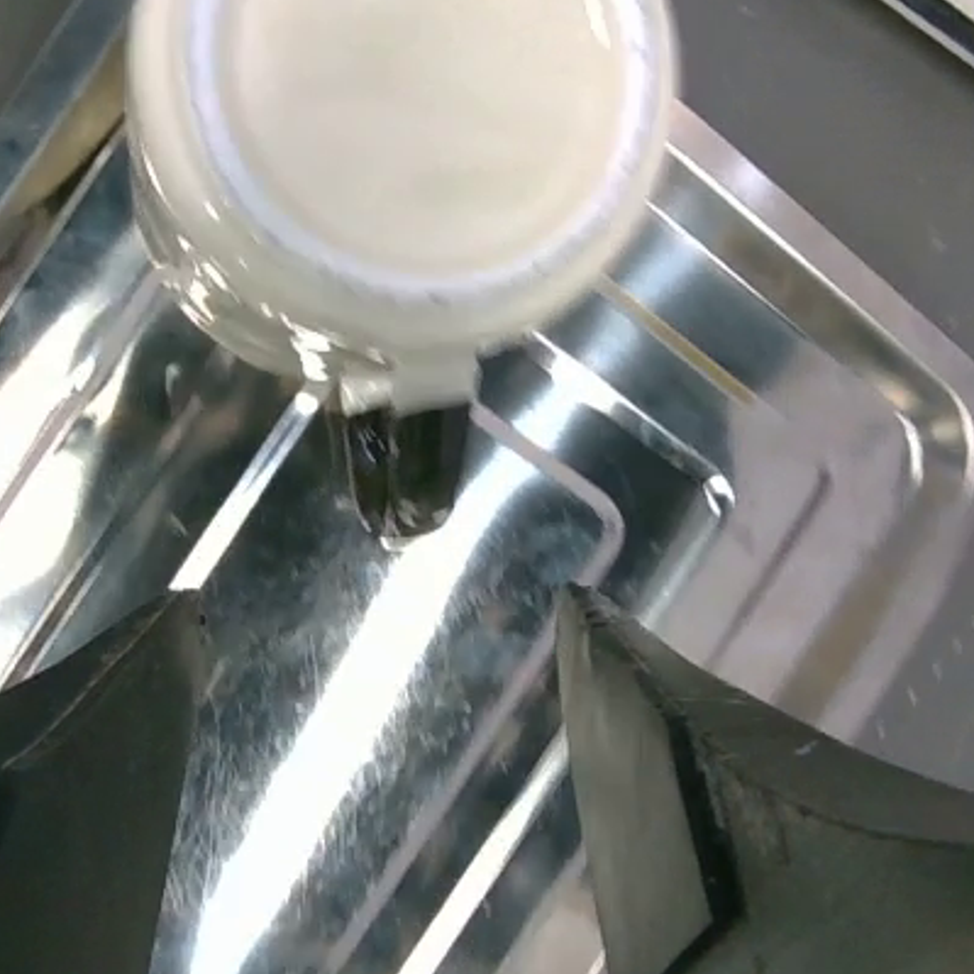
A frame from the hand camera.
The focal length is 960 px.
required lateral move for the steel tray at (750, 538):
right
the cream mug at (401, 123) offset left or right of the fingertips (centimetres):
0.3 right
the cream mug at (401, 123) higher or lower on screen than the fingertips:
higher
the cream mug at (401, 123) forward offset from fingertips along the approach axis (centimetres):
4.7
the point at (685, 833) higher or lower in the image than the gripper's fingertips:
lower
